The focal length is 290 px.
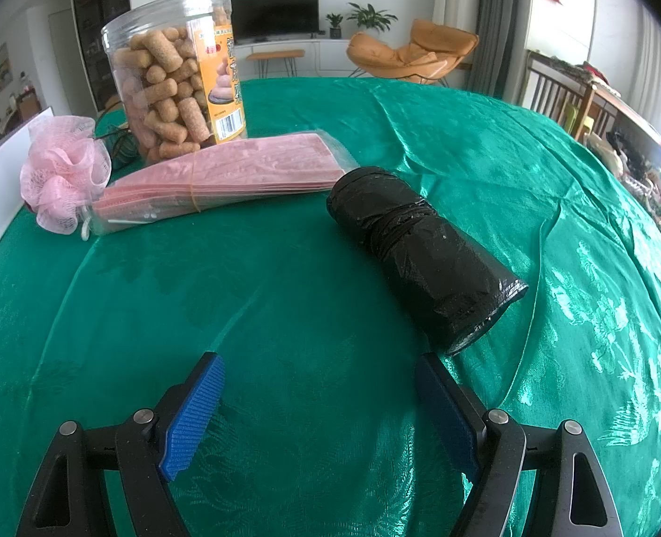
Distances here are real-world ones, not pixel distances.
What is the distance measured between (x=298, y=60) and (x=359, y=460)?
2786 millimetres

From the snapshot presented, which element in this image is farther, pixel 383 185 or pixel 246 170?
pixel 246 170

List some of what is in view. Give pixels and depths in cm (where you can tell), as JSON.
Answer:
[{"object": "clear snack jar", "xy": [176, 67]}, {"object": "black bag roll", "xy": [423, 250], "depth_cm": 11.5}]

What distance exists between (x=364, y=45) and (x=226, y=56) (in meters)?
1.848

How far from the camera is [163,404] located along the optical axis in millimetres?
72

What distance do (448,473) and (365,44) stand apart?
208.5cm

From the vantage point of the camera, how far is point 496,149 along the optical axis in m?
0.267

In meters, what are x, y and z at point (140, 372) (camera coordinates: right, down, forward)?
(-0.089, 0.048, 0.108)

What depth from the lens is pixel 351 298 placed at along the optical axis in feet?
0.456

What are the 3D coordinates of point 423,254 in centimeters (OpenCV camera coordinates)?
(3.8, -0.6, 11.5)

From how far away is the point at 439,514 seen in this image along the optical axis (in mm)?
74

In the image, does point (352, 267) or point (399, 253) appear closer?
point (399, 253)

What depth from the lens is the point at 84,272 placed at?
5.77 inches

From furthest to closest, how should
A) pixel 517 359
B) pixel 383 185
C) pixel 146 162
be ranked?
pixel 146 162, pixel 383 185, pixel 517 359

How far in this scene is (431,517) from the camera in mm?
74

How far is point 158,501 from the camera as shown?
3.7 centimetres

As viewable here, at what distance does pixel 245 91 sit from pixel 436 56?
1632 millimetres

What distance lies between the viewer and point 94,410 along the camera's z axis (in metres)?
0.092
